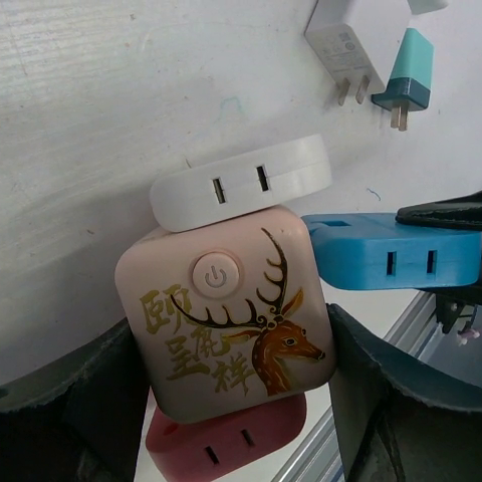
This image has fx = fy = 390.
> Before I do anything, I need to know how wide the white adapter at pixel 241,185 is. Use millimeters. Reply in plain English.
The white adapter at pixel 241,185 measures 16 mm across.
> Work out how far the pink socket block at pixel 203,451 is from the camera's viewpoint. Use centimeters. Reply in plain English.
The pink socket block at pixel 203,451 appears at a camera distance of 12.0 cm.
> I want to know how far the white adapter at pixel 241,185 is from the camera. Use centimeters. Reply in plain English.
Seen from the camera, the white adapter at pixel 241,185 lies at a depth of 10.7 cm.
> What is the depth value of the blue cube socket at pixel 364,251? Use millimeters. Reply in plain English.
The blue cube socket at pixel 364,251 appears at a camera distance of 115 mm.
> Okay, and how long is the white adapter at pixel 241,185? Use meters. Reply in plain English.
At full length, the white adapter at pixel 241,185 measures close to 0.053 m.
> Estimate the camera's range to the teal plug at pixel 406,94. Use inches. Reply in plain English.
The teal plug at pixel 406,94 has a depth from the camera of 10.0 in.
